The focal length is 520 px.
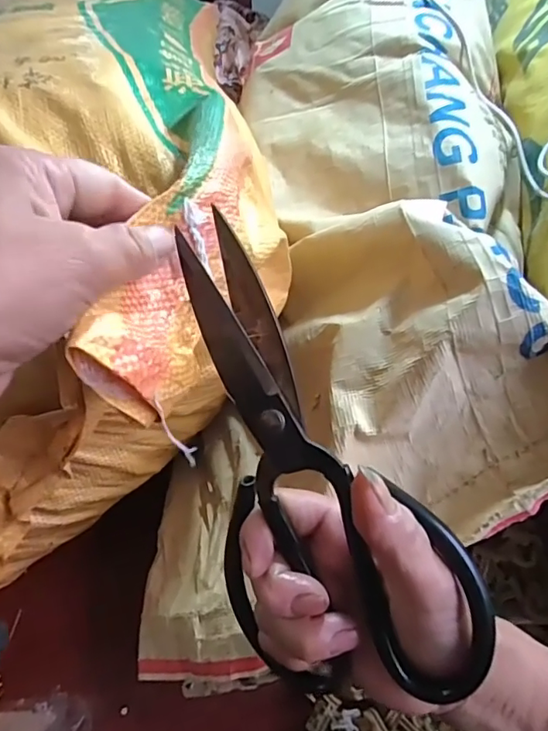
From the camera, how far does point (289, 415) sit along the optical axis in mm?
203

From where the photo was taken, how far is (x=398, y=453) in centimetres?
30.1

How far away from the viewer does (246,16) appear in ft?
3.197

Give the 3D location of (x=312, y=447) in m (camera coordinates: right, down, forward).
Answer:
(0.015, 0.032, 0.201)

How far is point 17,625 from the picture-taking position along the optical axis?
41.3cm

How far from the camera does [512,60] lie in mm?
566

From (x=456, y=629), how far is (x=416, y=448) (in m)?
0.124

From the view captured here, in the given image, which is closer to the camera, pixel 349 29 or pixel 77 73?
pixel 77 73

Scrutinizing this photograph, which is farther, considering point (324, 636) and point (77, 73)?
point (77, 73)

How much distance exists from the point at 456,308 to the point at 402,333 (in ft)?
0.113

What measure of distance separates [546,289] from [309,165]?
0.736 ft

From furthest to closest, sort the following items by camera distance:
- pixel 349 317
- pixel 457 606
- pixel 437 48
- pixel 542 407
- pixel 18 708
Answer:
pixel 437 48, pixel 18 708, pixel 349 317, pixel 542 407, pixel 457 606

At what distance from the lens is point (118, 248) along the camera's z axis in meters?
0.166

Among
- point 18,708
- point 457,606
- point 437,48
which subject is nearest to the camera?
point 457,606

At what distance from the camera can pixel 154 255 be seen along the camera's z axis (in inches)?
7.39

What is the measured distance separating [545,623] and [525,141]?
407mm

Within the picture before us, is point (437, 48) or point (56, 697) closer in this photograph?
point (56, 697)

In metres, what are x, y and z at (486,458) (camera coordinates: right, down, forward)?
(0.119, 0.052, 0.293)

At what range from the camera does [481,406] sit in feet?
0.976

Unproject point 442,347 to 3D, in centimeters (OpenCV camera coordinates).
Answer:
(9.0, -1.0, 28.1)

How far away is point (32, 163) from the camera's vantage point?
16.1cm

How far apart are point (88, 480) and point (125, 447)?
38 mm

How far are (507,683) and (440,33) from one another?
0.507 m
